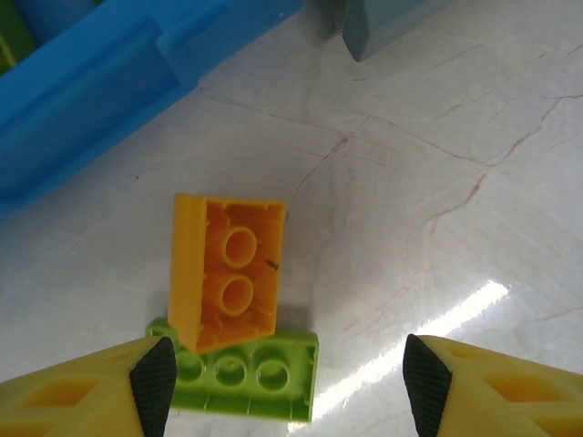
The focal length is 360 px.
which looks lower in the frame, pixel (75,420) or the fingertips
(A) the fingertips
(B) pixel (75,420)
(B) pixel (75,420)
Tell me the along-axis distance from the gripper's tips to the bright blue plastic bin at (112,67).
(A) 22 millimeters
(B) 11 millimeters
(A) 22 millimeters
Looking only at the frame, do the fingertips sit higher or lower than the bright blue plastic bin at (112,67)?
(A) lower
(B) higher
(A) lower
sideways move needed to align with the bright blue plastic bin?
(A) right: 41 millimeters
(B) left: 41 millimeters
(B) left: 41 millimeters
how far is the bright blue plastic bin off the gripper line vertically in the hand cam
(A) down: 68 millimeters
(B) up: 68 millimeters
(B) up: 68 millimeters
